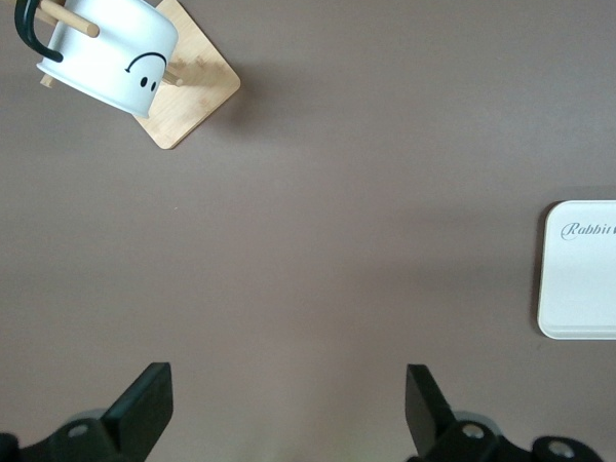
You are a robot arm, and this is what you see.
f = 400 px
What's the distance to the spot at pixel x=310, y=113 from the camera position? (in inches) Approximately 23.5in.
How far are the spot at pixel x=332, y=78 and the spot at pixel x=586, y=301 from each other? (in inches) Approximately 20.7in.
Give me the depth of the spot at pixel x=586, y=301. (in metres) Approximately 0.614m.
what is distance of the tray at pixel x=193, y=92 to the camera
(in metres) Approximately 0.594m.
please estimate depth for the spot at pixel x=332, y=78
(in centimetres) Approximately 58.8cm.
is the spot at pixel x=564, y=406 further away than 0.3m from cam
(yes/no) Yes.
